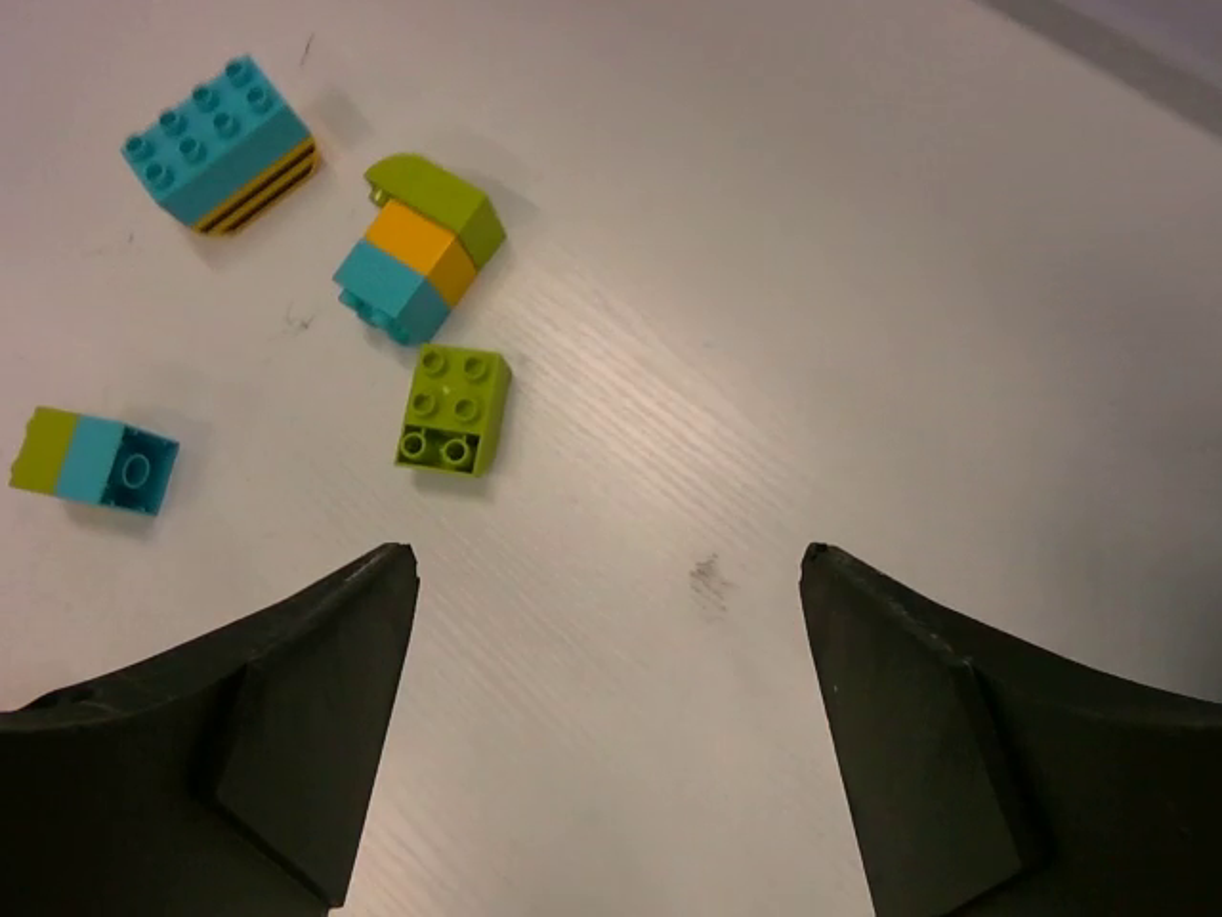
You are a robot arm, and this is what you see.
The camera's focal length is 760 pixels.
Prompt: What camera-frame translation would place the cyan lego at (392, 297) exactly where the lime brick at (48, 430) is (left/right, up/down, forward/back)? No need to be exact.
Response: Left: 128mm, down: 48mm and forward: 3mm.

Prompt: Could you check if the lime brick at (48, 430) is to the left or right of the lime green lego at (461, 386) in this image?
Response: Left.

Prompt: Compared with 60mm, is the lime green lego at (461, 386) wider? Return a boolean.
Response: False

Prompt: Can you tell me if the cyan lego at (392, 297) is narrow enough for a gripper that opens to 10mm? Return a boolean.
Response: False

